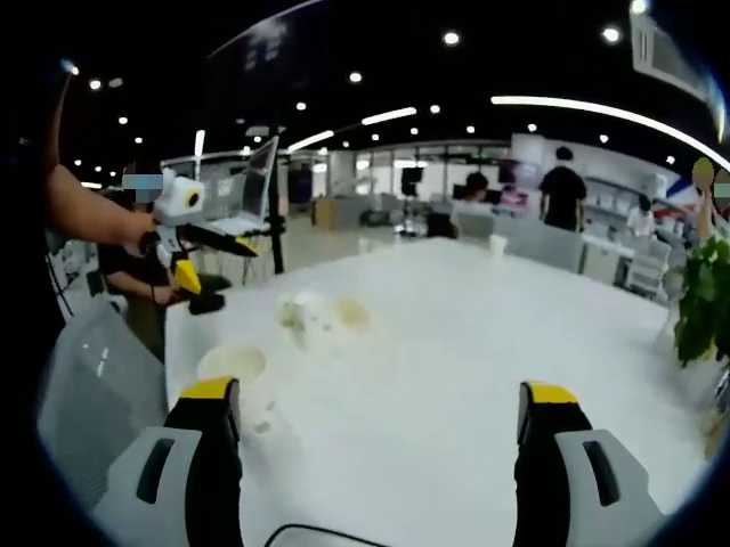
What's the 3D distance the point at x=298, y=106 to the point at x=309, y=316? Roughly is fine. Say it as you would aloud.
Five hundred nineteen centimetres.
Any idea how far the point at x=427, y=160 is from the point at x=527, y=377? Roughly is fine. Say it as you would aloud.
Six hundred seventy-one centimetres.
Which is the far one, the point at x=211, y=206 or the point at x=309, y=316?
The point at x=211, y=206.
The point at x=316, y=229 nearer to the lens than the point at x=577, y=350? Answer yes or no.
No.
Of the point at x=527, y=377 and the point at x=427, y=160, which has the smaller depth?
The point at x=527, y=377.
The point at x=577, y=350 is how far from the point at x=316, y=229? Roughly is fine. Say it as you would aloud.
Five hundred eighty-eight centimetres.
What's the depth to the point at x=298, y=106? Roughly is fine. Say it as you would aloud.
Three hundred eighty-four centimetres.
